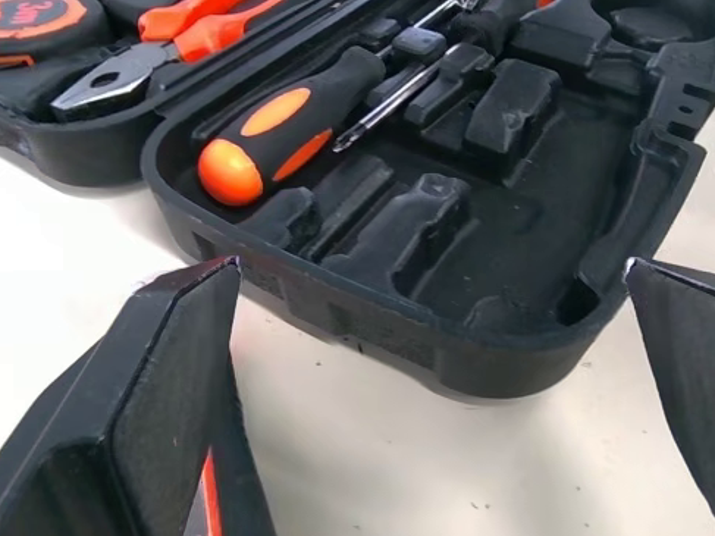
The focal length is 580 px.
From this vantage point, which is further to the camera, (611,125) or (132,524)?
(611,125)

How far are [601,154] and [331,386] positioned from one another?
0.130 metres

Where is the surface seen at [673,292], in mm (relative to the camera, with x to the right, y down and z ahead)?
(49, 4, 86)

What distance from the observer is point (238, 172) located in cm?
17.4

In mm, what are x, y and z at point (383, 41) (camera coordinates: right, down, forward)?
(11, -92, 232)

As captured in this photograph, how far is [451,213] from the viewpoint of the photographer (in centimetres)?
16.6

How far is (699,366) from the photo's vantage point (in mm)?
78

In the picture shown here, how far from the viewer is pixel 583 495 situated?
12.9 cm

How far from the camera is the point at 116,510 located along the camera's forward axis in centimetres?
6.4

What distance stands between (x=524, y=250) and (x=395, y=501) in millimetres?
84

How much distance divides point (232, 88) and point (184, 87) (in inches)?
0.61

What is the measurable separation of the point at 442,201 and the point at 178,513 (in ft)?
0.371

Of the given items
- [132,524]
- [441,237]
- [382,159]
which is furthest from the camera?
[382,159]

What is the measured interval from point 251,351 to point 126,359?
93mm

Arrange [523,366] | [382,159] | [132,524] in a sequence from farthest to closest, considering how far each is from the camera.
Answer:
[382,159], [523,366], [132,524]

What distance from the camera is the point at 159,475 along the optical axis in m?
0.069

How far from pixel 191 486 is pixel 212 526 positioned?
45 mm

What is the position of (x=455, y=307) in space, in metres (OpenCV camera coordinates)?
(0.028, 0.011, 0.161)

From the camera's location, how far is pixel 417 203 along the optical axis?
164mm

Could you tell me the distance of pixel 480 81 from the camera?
21.7 centimetres

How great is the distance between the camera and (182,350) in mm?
77

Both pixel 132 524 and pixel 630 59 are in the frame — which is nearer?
pixel 132 524

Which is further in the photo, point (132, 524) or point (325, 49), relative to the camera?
point (325, 49)
